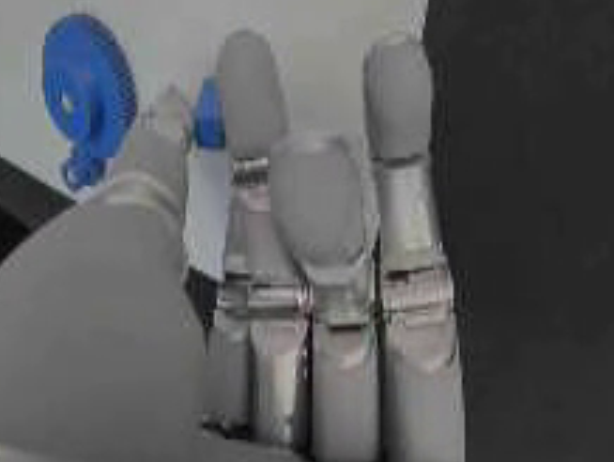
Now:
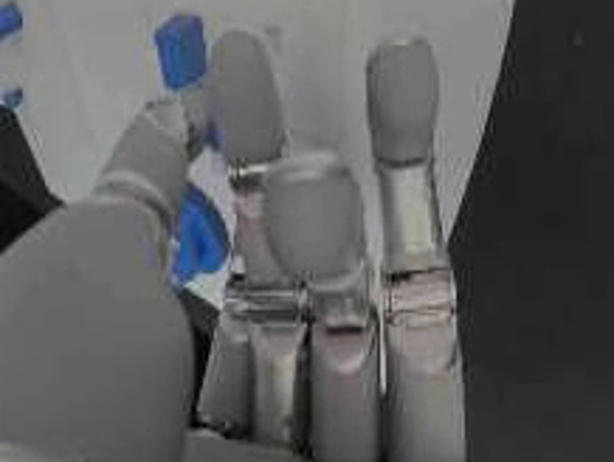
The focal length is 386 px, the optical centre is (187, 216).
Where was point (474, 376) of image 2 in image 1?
[475, 261]
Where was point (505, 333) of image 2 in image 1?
[519, 159]
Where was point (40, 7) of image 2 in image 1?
out of view
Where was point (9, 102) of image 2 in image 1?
out of view
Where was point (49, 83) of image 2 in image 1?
out of view
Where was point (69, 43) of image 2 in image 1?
out of view
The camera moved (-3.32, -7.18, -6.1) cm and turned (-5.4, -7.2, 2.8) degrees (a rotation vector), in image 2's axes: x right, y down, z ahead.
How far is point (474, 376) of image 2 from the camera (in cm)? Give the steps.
Same point in image 1: (475, 261)
Lens distortion: too large to triangulate
Depth: about 16.7 cm
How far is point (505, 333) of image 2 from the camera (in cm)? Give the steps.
Same point in image 1: (519, 159)
Lens distortion: too large to triangulate
Depth: about 14.0 cm
